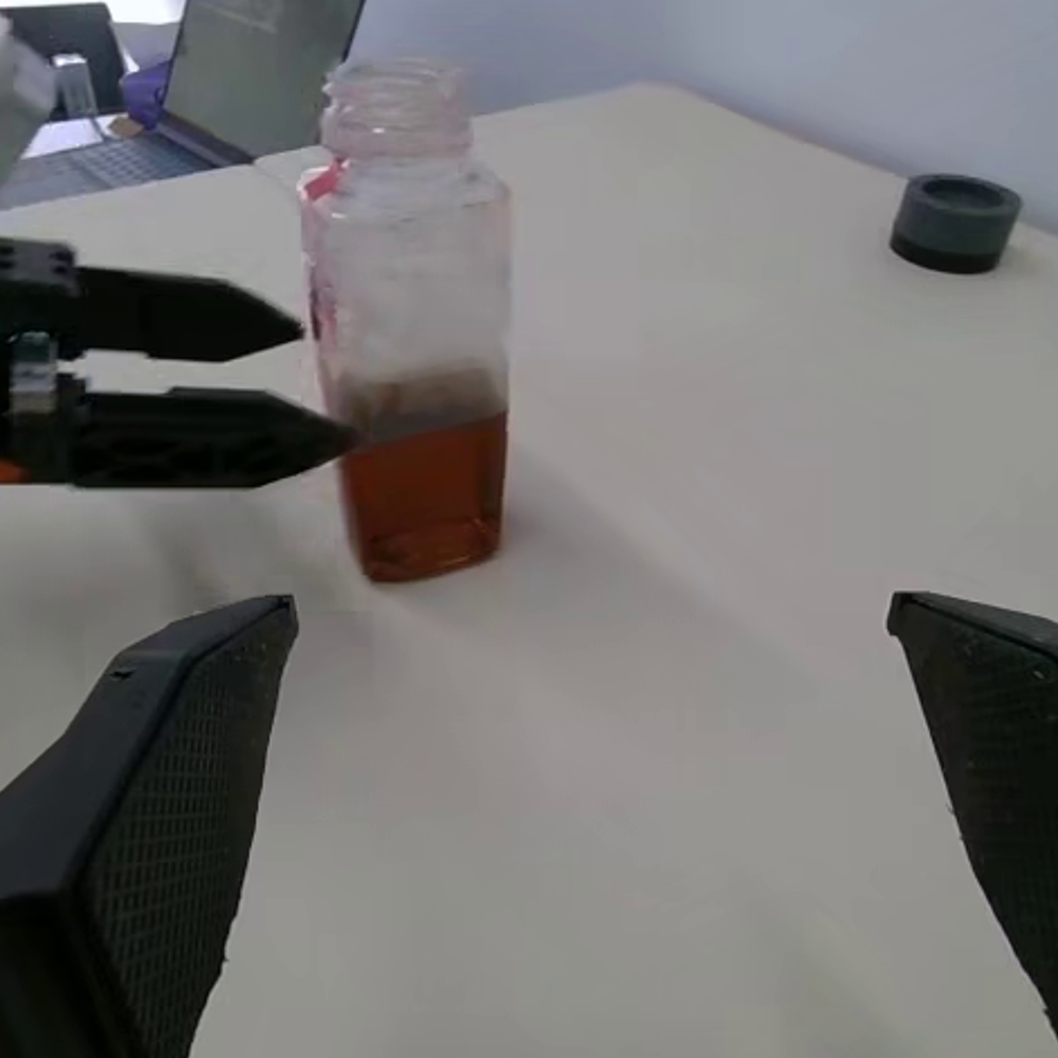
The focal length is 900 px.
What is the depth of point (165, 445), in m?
0.241
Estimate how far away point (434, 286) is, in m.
0.248
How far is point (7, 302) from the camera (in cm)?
22.5
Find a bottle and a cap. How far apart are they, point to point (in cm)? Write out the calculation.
Bottle: pixel (405, 214), depth ≈ 23.4 cm
Cap: pixel (953, 219), depth ≈ 49.8 cm
Gap in the image plane ≈ 29.4 cm
Depth gap = 49.8 - 23.4 = 26.4 cm
Total distance = √(gap in the image plane² + depth gap²) = √(29.4² + 26.4²) = 39.5 cm
